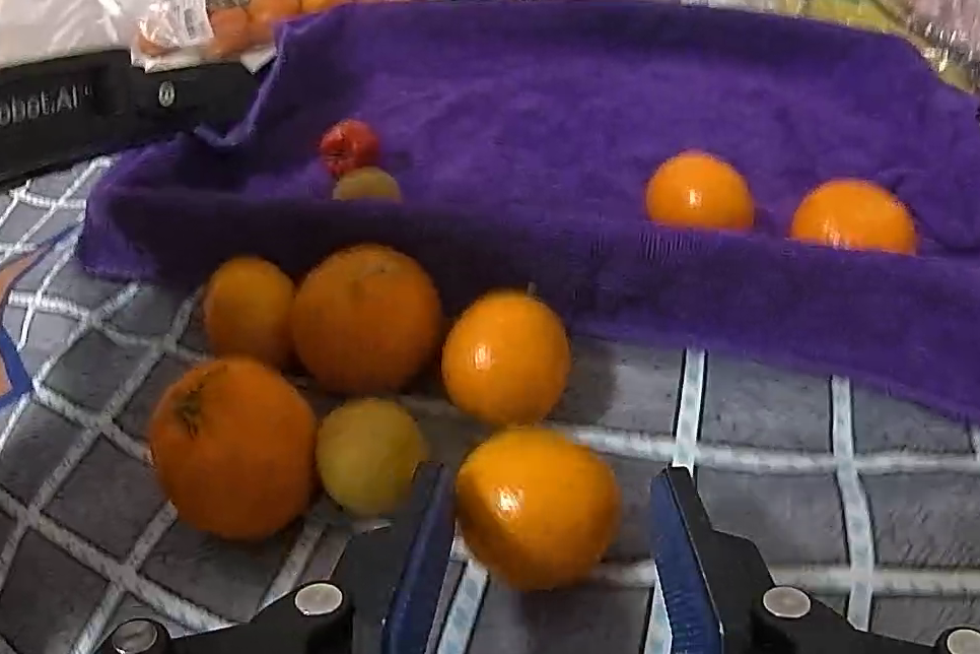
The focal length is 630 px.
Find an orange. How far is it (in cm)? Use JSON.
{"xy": [539, 507], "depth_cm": 11.2}
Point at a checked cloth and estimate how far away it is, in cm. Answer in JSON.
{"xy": [897, 547], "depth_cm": 12.1}
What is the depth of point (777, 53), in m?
0.288
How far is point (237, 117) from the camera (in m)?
0.162
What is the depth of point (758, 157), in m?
0.242
